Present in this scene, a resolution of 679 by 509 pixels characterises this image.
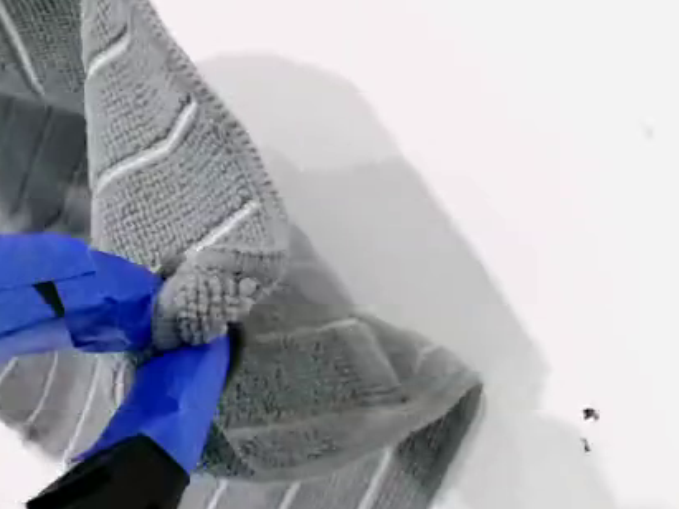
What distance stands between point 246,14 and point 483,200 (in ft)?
0.330

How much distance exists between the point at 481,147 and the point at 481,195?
13 mm

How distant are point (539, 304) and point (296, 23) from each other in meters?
0.113

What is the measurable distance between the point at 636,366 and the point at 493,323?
1.48 inches

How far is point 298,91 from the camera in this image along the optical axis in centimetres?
23.8

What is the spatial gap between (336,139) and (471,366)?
80 millimetres

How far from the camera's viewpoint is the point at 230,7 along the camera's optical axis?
9.76 inches

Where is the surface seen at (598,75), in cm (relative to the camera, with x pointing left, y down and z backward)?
(-6.5, -4.5, -19.6)

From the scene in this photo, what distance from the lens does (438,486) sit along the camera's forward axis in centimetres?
22.2

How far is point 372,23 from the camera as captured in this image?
0.224 metres

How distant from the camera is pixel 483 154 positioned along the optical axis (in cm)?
21.2

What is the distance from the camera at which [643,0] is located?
190 mm

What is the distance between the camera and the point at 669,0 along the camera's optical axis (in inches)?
7.36

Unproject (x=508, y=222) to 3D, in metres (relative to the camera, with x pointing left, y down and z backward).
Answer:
(-0.046, -0.009, -0.211)

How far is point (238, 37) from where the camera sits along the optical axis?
247mm

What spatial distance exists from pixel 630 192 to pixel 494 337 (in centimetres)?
5.3

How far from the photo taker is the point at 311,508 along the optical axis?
0.212 m

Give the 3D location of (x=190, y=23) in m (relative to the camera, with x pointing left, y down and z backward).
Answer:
(0.052, -0.080, -0.256)
